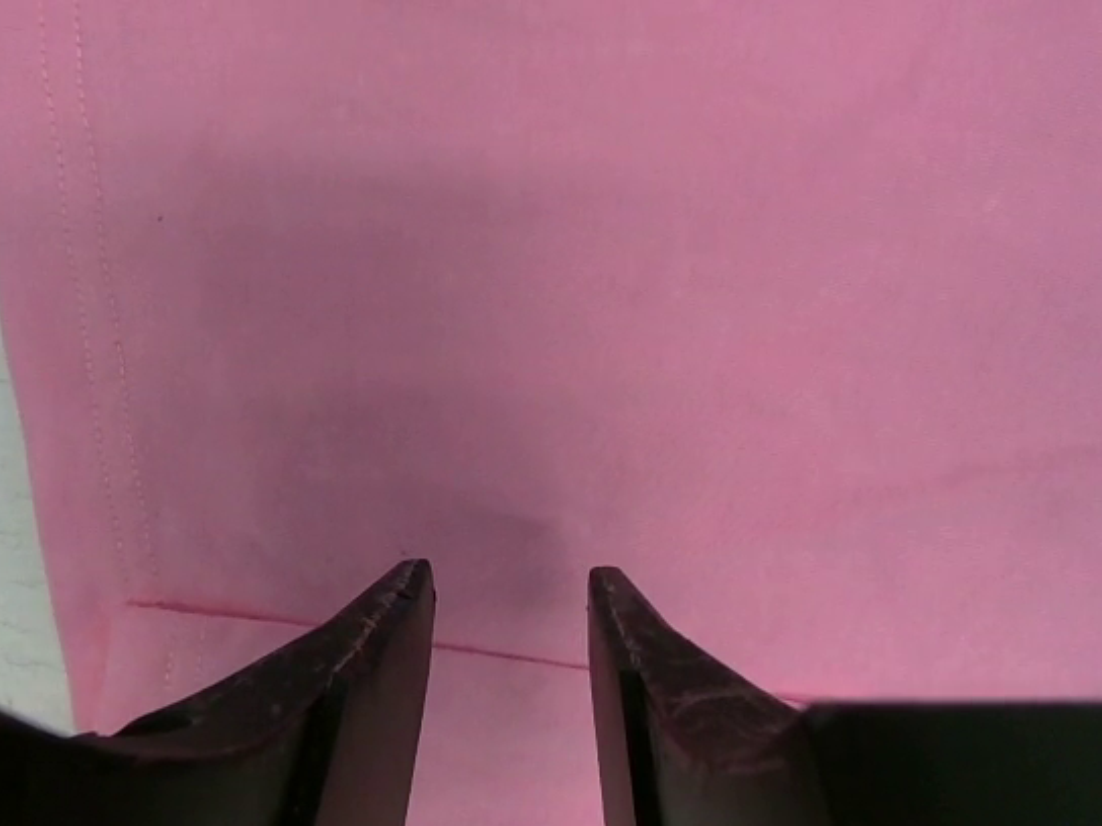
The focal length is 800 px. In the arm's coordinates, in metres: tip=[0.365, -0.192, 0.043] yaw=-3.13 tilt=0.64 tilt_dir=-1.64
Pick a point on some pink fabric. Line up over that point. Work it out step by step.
Pink fabric: pixel (778, 308)
Where the gripper would land: (504, 540)
Offset right in the image ≈ 0.057 m
Offset up in the image ≈ 0.049 m
Image right, in the arm's axes = (cos(yaw), sin(yaw)) = (cos(-3.13), sin(-3.13)) = (-1.000, -0.012)
Image up, in the arm's axes = (-sin(yaw), cos(yaw)) = (0.012, -1.000)
Move = offset right × image right + offset up × image up = 0.057 × (-1.000, -0.012) + 0.049 × (0.012, -1.000) = (-0.056, -0.050) m
New position = tip + move = (0.365, -0.192) + (-0.056, -0.050) = (0.309, -0.242) m
Length of the move = √((-0.056)² + (-0.050)²) = 0.075 m
Lined up before the move (within 0.02 m)? 0.075 ≥ 0.02, so no
